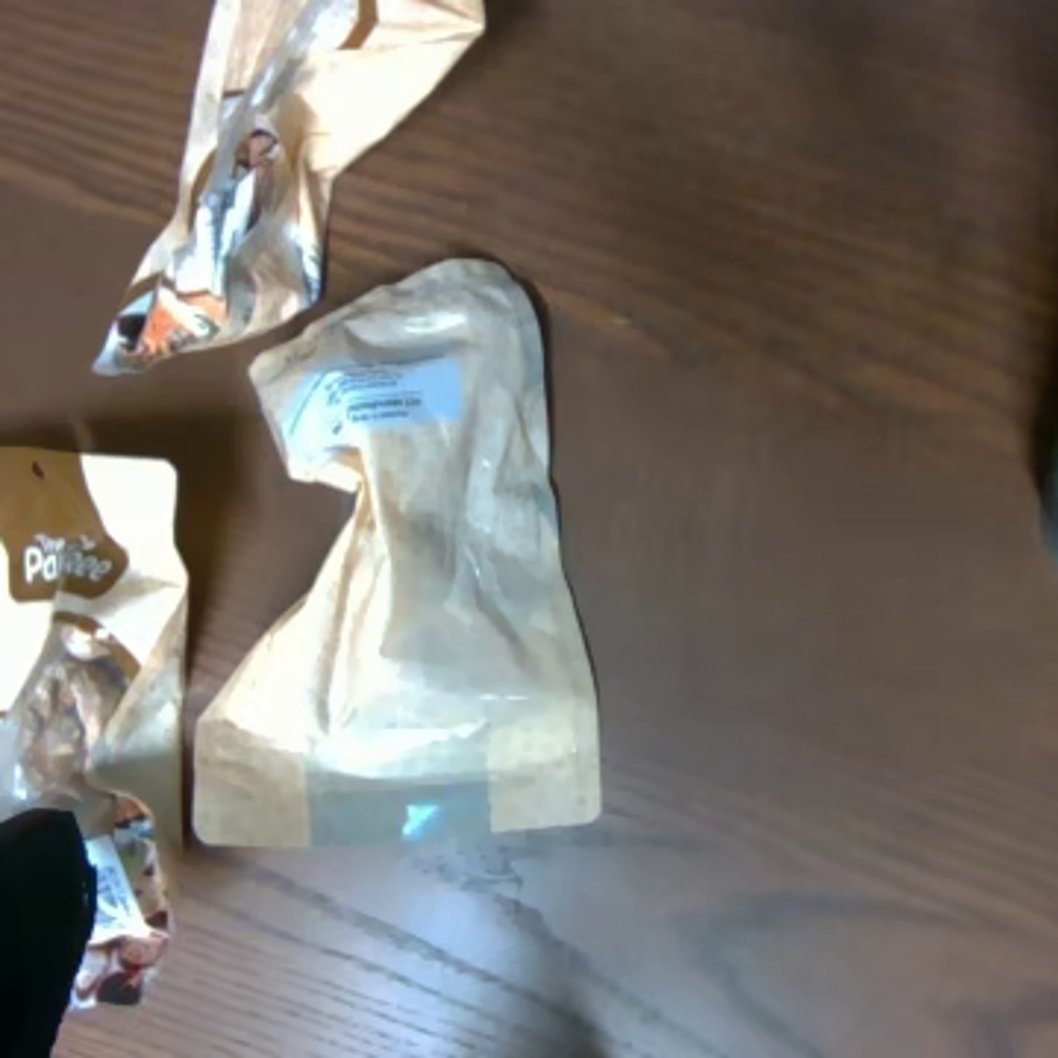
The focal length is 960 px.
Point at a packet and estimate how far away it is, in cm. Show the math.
Location: (398, 724)
Edge pixels: (365, 297), (400, 840)
Span in pixels = sqrt((400 - 365)^2 + (840 - 297)^2) = 544 px
True span: about 20.9 cm
Depth = focal length * true span / span in pixels = 960 * 20.9 / 544 = 36.9 cm
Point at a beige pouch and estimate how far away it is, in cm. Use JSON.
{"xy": [318, 69], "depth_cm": 35.1}
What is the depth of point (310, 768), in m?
0.36
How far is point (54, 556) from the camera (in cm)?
38.7
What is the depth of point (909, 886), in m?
0.37
